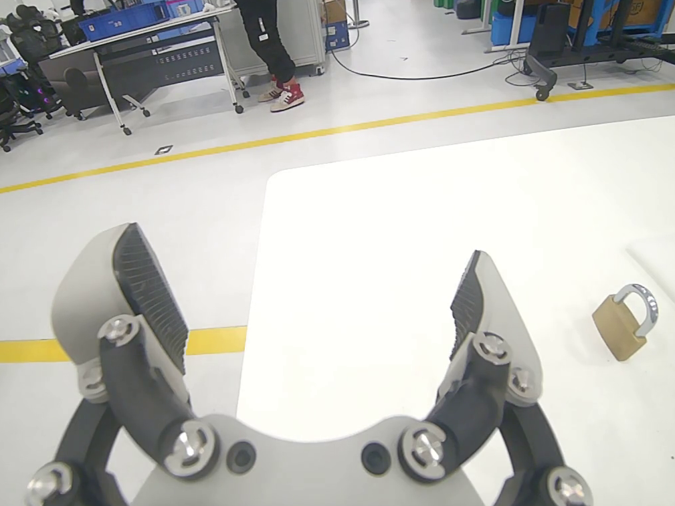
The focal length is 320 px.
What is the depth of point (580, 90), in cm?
197.6
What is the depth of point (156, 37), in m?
2.414
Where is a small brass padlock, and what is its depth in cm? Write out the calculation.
Location: (620, 325)
Edges: (613, 294), (645, 344)
Apparent span = √((645 − 613)² + (344 − 294)²) = 59 px
Actual span ≈ 4.3 cm
Depth = focal length × actual span / apparent span = 320 × 4.3 / 59 = 23.3 cm
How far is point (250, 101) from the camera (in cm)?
274.7
